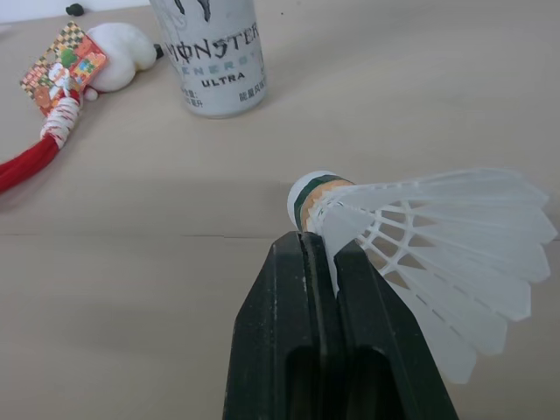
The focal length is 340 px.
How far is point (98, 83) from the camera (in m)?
0.254
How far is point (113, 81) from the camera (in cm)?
25.8
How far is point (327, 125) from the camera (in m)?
0.182
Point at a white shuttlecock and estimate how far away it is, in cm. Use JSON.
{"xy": [423, 219], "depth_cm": 11.5}
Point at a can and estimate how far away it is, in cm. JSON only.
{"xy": [211, 35], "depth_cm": 18.0}
